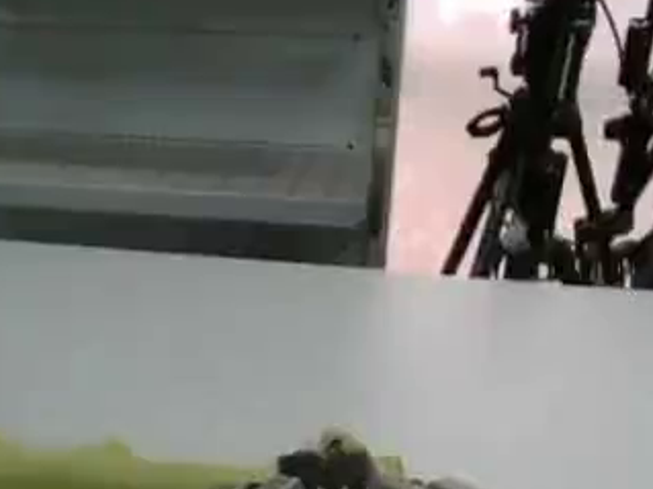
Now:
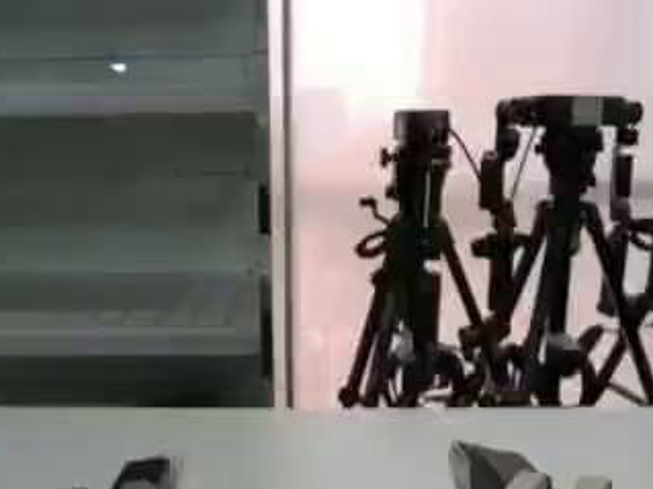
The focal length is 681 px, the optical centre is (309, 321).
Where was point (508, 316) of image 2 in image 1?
[631, 210]
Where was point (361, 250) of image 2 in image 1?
[473, 129]
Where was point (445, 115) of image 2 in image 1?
out of view
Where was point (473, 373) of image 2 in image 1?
[581, 269]
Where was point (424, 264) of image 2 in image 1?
[551, 142]
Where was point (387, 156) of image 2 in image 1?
[520, 19]
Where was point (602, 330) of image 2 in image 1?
out of view
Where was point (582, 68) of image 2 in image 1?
out of view
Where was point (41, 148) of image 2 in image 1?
out of view
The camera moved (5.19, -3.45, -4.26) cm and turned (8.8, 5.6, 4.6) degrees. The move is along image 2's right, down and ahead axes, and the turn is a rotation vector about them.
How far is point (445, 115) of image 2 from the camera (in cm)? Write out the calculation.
Same point in image 1: out of view, so can't triangulate
Depth by eye ≈ 100.2 cm
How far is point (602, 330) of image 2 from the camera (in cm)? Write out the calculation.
Same point in image 1: out of view, so can't triangulate
Depth by eye ≈ 129.3 cm
